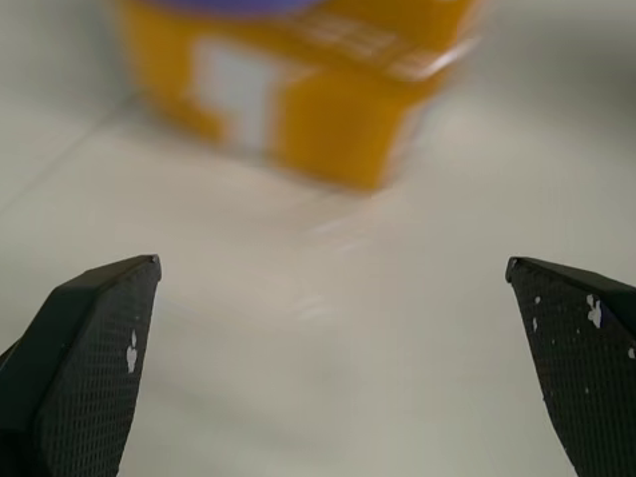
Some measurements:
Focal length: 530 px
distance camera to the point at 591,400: 79 millimeters.
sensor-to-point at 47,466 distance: 57 millimeters.
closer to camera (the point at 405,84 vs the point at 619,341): The point at 619,341.
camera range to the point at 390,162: 270 millimeters.
